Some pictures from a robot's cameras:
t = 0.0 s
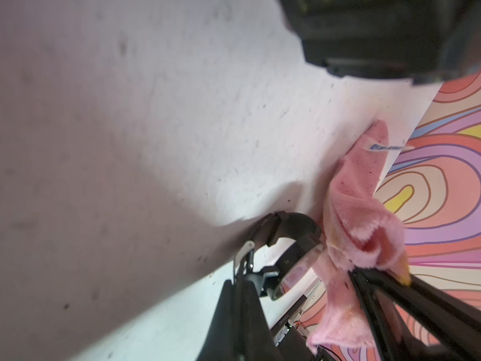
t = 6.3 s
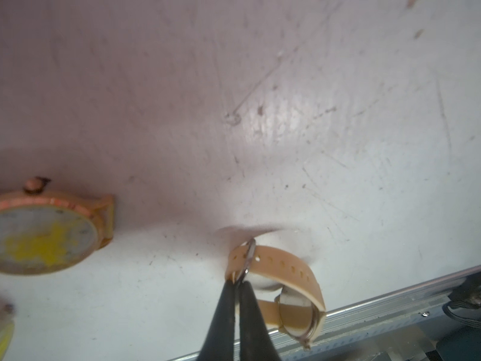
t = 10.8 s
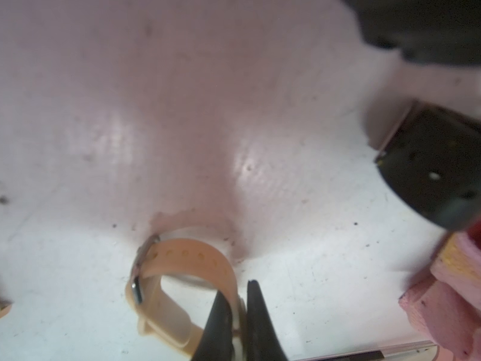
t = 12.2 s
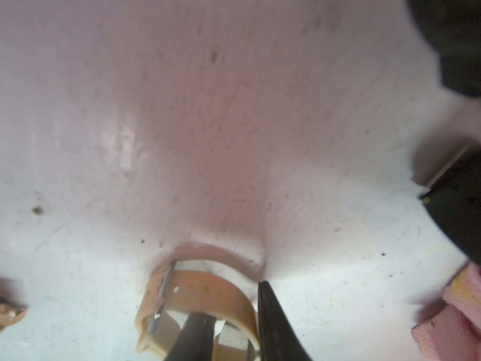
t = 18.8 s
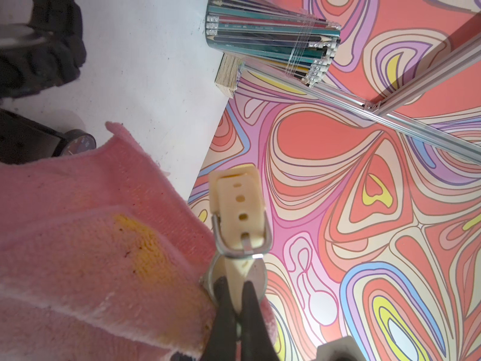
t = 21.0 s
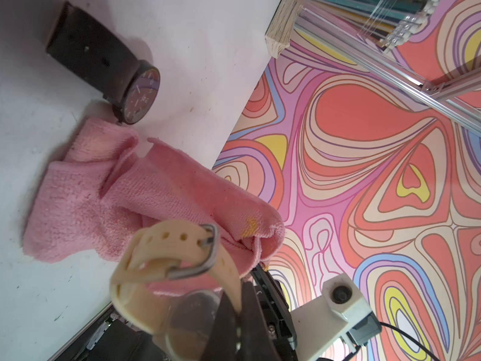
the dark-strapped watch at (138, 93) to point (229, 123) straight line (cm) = 36.6
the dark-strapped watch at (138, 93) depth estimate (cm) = 12.6
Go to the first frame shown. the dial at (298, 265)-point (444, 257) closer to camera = dial at (298, 265)
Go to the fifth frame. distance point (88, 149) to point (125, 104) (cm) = 6.2
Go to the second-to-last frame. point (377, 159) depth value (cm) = 65.2
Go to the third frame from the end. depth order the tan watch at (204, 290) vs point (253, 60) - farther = tan watch at (204, 290)
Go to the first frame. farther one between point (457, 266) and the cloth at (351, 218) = point (457, 266)
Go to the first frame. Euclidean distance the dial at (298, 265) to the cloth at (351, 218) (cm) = 5.2
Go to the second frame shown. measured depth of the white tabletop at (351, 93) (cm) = 6.6
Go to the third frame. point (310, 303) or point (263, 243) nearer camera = point (263, 243)
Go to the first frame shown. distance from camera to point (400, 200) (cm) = 50.5
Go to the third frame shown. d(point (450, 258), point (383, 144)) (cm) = 10.8
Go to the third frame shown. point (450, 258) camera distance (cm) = 12.6
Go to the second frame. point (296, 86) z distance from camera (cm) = 6.1
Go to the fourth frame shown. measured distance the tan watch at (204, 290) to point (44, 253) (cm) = 5.8
